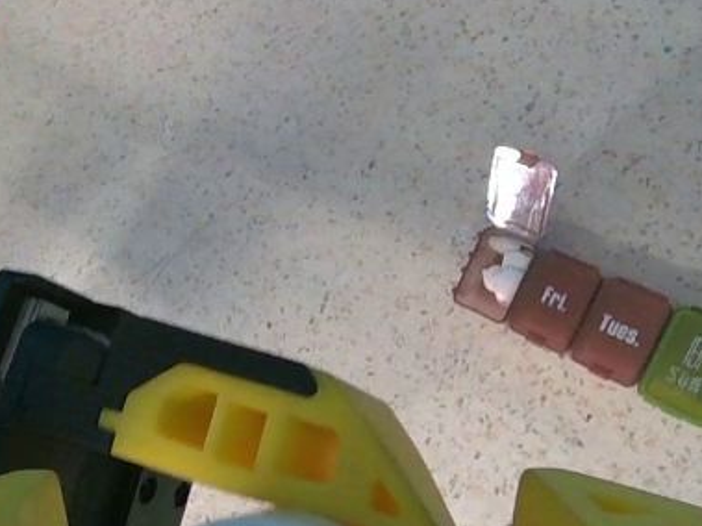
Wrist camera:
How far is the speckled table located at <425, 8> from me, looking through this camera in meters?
0.391 metres
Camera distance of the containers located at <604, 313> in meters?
0.308 metres
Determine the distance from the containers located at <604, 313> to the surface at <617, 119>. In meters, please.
0.093 metres
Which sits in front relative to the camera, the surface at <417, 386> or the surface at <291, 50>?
the surface at <417, 386>
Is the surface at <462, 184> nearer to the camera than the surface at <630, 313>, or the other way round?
the surface at <630, 313>
